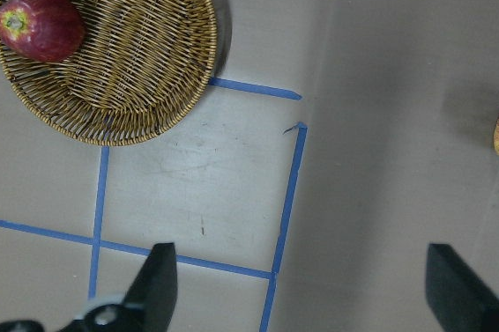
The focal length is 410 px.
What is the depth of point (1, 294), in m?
0.56
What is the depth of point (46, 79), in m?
0.48
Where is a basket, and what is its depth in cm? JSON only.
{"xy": [137, 74], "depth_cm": 48.6}
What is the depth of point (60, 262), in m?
0.55
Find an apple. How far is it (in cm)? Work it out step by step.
Pixel: (40, 24)
Endpoints: (10, 47), (73, 5)
Size in pixels = sqrt((73 - 10)**2 + (47 - 5)**2) = 76 px
Physical size ~ 7.7 cm
Depth = focal length * physical size / size in pixels = 410 * 7.7 / 76 = 41.5 cm
